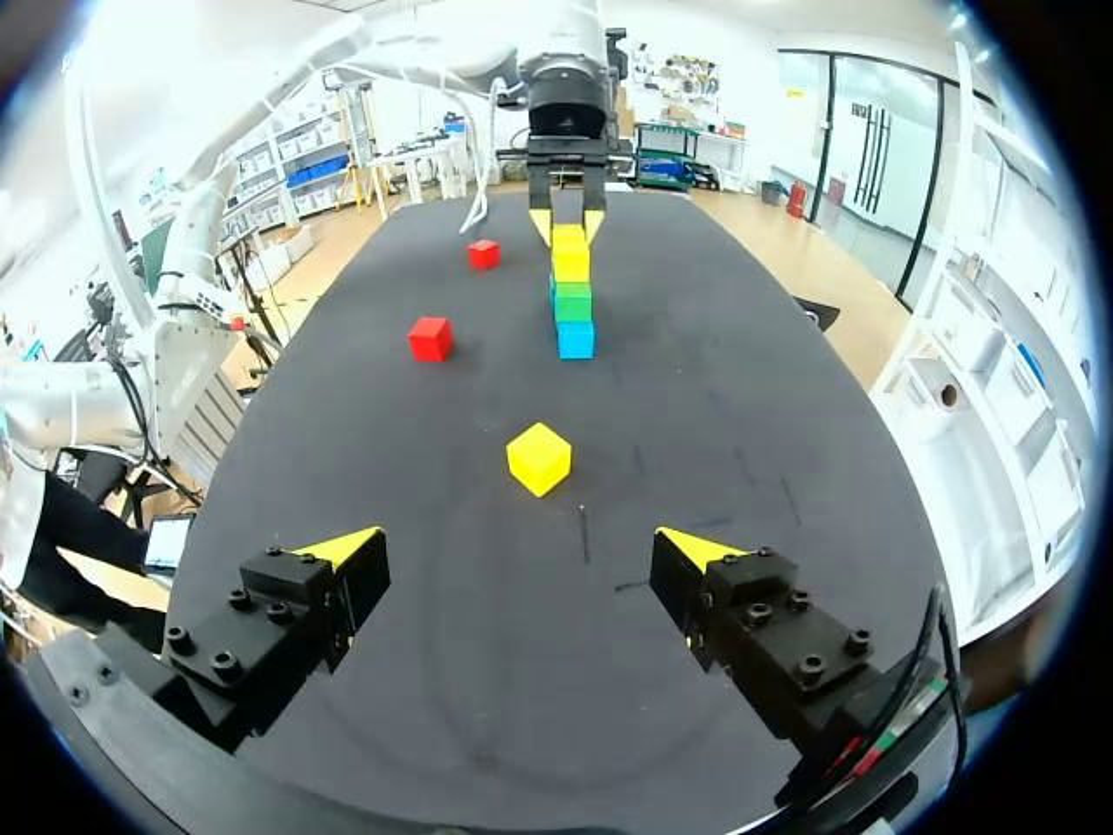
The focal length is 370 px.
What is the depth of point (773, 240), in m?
2.402
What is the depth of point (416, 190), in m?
2.561
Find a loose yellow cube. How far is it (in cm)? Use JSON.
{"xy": [541, 456], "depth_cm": 22.4}
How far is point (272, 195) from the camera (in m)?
3.180
